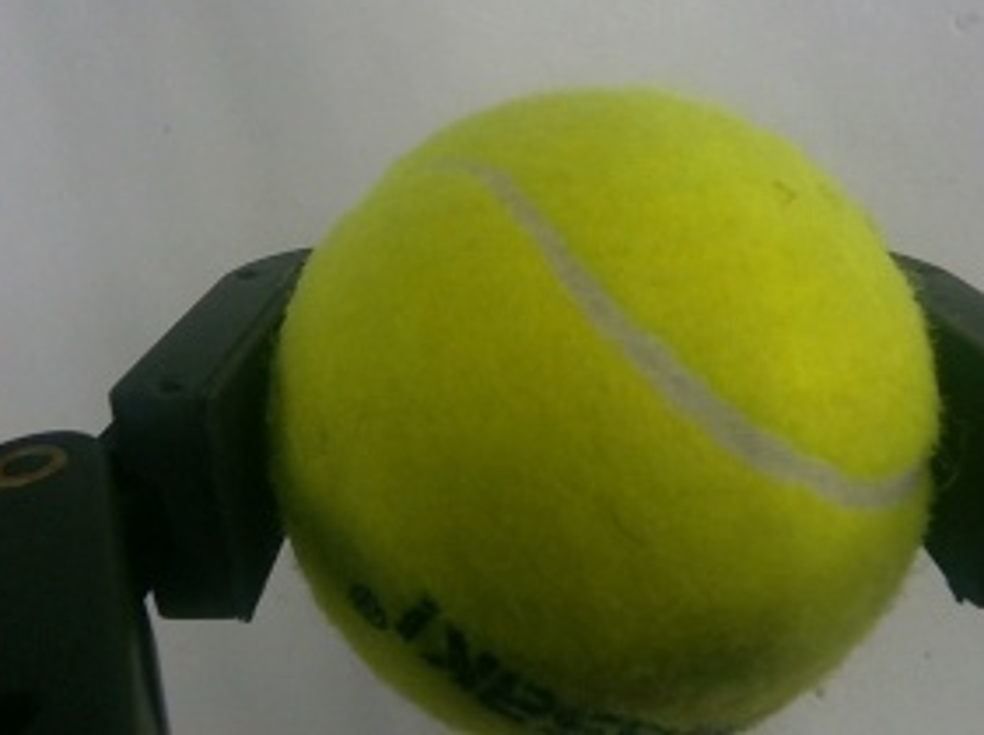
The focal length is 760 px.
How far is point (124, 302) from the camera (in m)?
0.180
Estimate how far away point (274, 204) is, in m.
0.178
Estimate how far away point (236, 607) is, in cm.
7.8
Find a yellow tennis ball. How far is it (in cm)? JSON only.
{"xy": [604, 397], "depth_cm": 6.1}
